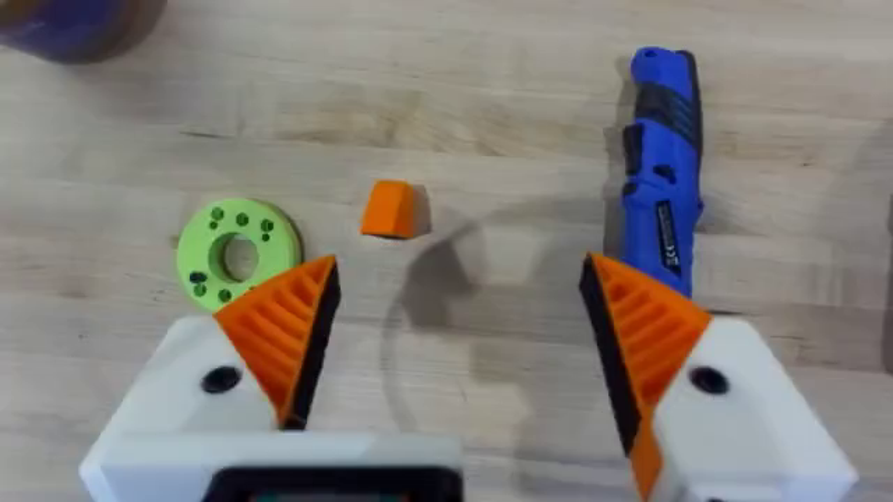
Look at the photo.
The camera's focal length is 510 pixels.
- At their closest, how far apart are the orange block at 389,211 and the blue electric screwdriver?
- 14 centimeters
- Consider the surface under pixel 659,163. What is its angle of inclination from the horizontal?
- 13 deg
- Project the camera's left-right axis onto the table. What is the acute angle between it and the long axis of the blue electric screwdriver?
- 88 deg
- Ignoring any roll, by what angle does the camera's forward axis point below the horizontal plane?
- 86 deg
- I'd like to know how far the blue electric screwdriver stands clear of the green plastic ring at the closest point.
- 23 centimeters
